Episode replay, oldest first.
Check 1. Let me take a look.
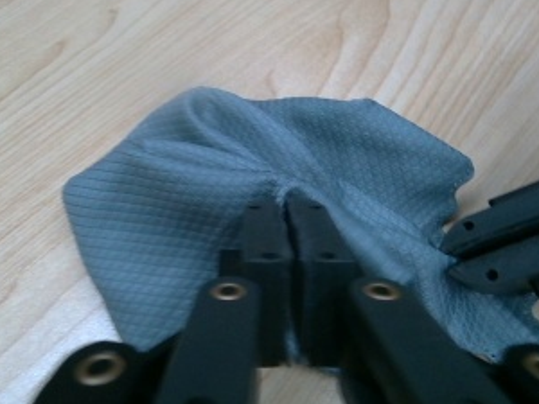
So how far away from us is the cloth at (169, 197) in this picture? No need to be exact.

I'd say 11cm.

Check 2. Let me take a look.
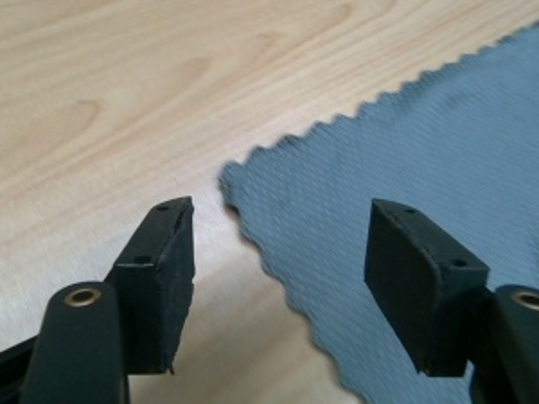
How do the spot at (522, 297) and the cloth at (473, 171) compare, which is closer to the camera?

The spot at (522, 297) is closer.

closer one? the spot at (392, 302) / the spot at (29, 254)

The spot at (392, 302) is nearer.

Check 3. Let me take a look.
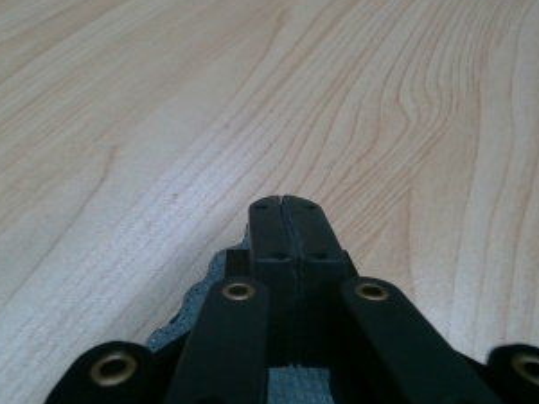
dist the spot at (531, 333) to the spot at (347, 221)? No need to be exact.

Somewhere around 7cm.

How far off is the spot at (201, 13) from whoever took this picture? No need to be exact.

Close to 18cm.

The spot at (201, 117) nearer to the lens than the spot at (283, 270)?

no

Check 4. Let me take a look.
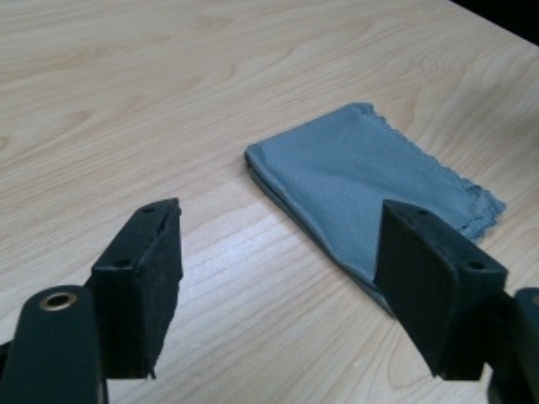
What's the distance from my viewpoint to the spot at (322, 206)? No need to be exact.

Roughly 23cm from the viewpoint.

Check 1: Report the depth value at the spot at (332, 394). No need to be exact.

The spot at (332, 394) sits about 12cm away.

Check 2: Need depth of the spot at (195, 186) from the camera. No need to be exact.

About 14cm.

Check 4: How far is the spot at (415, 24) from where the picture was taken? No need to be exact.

Maybe 42cm.

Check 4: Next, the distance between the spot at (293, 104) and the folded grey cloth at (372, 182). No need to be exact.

Just about 8cm.

